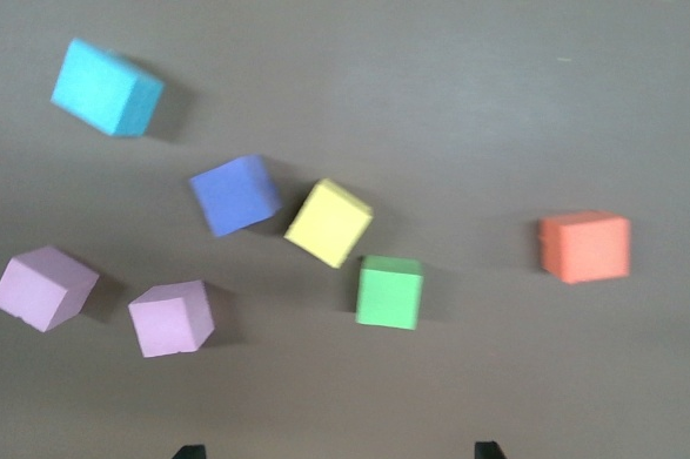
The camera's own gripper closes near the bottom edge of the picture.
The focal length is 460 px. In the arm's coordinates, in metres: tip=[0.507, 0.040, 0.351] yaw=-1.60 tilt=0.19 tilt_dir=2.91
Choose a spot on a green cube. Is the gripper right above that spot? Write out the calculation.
Green cube: at (390, 282)
Going straight down, the gripper lands at: (371, 240)
Offset right in the image ≈ 0.021 m
Offset up in the image ≈ -0.030 m
Image right, in the arm's axes = (cos(yaw), sin(yaw)) = (cos(-1.60), sin(-1.60)) = (-0.029, -1.000)
Image up, in the arm's axes = (-sin(yaw), cos(yaw)) = (1.000, -0.029)
Move = offset right × image right + offset up × image up = 0.021 × (-0.029, -1.000) + (-0.030) × (1.000, -0.029) = (-0.031, -0.020) m
Target = tip + move = (0.507, 0.040) + (-0.031, -0.020) = (0.476, 0.020) m
Distance to move = √((-0.031)² + (-0.020)²) = 0.037 m
Lined up (within 0.02 m)? 0.037 ≥ 0.02, so no
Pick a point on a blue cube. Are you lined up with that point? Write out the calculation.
Blue cube: at (112, 94)
Going straight down, the gripper lands at: (371, 240)
Offset right in the image ≈ -0.235 m
Offset up in the image ≈ 0.151 m
Image right, in the arm's axes = (cos(yaw), sin(yaw)) = (cos(-1.60), sin(-1.60)) = (-0.029, -1.000)
Image up, in the arm's axes = (-sin(yaw), cos(yaw)) = (1.000, -0.029)
Move = offset right × image right + offset up × image up = -0.235 × (-0.029, -1.000) + 0.151 × (1.000, -0.029) = (0.158, 0.231) m
Target = tip + move = (0.507, 0.040) + (0.158, 0.231) = (0.665, 0.271) m
Distance to move = √(0.158² + 0.231²) = 0.280 m
Lined up (within 0.02 m)? 0.280 ≥ 0.02, so no
